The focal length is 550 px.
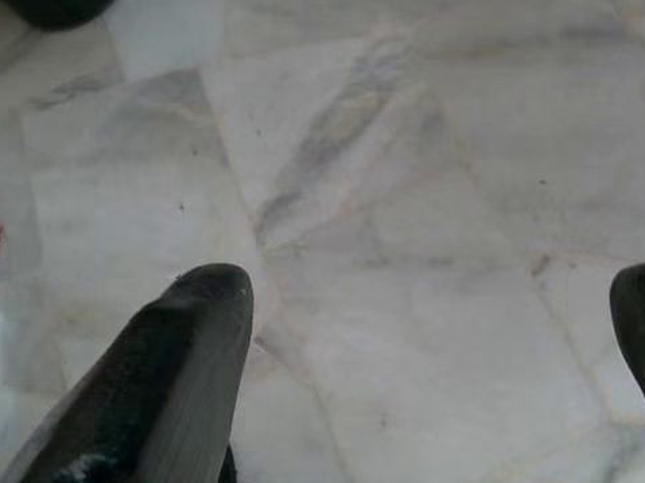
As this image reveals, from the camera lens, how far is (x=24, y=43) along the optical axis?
1054mm

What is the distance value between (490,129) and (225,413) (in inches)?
32.09

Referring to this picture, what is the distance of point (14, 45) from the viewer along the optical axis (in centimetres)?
105.8

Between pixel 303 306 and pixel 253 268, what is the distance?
0.319ft

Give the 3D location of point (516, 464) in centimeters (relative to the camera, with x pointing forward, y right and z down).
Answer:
(65.4, 23.7, 27.5)

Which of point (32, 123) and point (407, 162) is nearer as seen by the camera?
point (407, 162)

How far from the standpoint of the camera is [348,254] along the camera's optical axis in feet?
2.598

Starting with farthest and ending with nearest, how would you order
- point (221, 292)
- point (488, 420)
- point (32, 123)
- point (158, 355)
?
point (32, 123), point (488, 420), point (221, 292), point (158, 355)

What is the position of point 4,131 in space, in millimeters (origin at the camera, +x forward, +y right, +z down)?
(1000, -565, -196)

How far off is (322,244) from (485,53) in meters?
0.413

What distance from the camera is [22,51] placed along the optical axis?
1049 millimetres

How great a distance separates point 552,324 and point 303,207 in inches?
15.39

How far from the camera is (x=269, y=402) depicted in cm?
74.1

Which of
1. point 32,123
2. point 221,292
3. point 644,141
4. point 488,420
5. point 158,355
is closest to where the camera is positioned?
point 158,355

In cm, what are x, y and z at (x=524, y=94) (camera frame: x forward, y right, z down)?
(84.5, 31.5, -23.0)

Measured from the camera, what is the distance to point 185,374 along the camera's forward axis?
0.216 feet

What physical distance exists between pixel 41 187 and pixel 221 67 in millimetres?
366

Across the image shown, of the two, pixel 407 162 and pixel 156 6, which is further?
pixel 156 6

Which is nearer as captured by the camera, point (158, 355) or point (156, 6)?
point (158, 355)

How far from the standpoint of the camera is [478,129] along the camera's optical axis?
2.732ft

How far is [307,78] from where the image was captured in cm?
90.9

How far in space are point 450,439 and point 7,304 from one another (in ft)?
2.343

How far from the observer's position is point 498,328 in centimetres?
71.8
